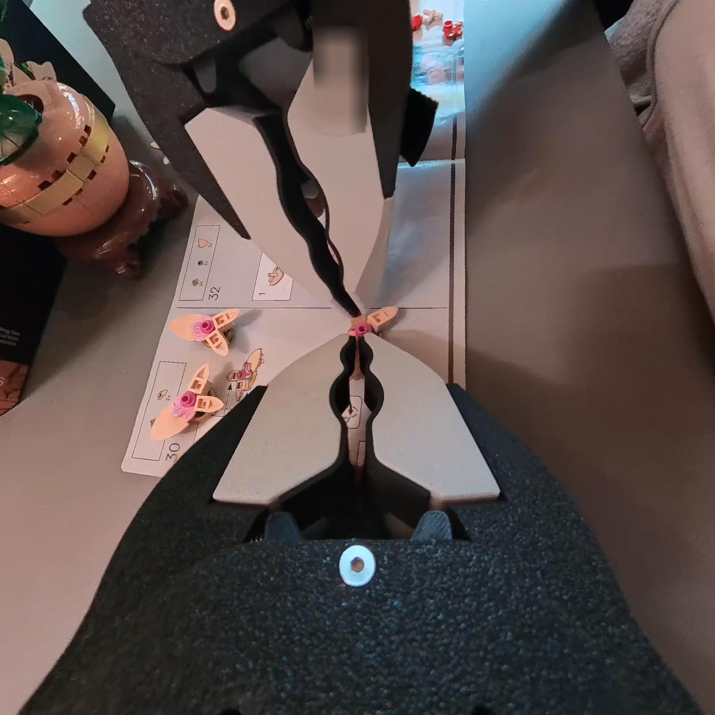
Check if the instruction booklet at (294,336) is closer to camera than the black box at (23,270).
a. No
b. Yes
b
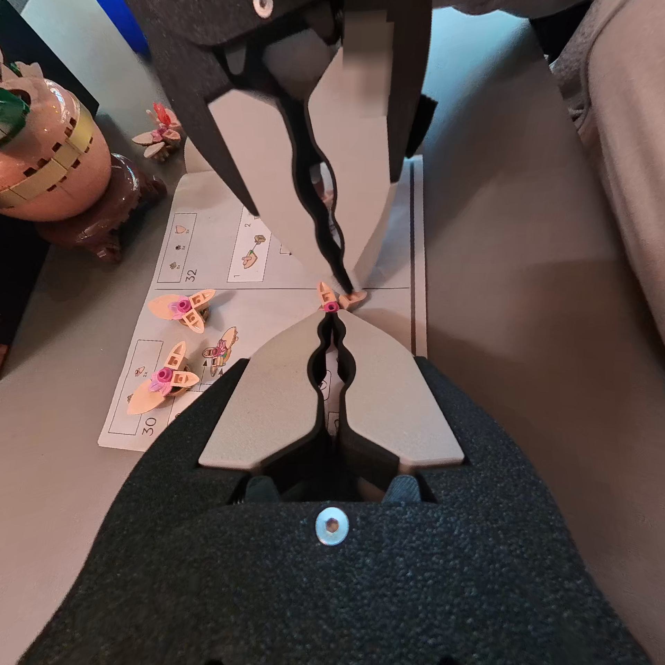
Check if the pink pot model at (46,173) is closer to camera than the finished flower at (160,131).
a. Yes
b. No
a
